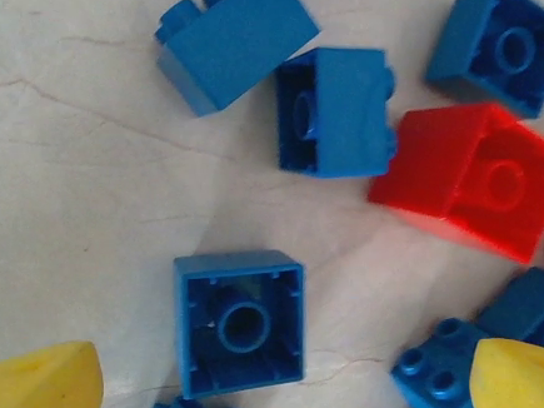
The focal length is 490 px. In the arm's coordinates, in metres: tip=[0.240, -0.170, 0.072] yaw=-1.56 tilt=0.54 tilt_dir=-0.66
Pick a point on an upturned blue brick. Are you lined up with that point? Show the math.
Upturned blue brick: pixel (239, 319)
Where the gripper would land: (238, 315)
Offset right in the picture ≈ 0.002 m
Offset up in the picture ≈ -0.003 m
Picture right, in the arm's axes = (cos(yaw), sin(yaw)) = (cos(-1.56), sin(-1.56)) = (0.011, -1.000)
Picture up, in the arm's axes = (-sin(yaw), cos(yaw)) = (1.000, 0.011)
Move = offset right · picture right + offset up · picture up = 0.002 · (0.011, -1.000) + (-0.003) · (1.000, 0.011) = (-0.003, -0.002) m
New position = tip + move = (0.240, -0.170) + (-0.003, -0.002) = (0.237, -0.172) m
Length of the move = √((-0.003)² + (-0.002)²) = 0.004 m
Lined up (within 0.02 m)? 0.004 < 0.02, so yes
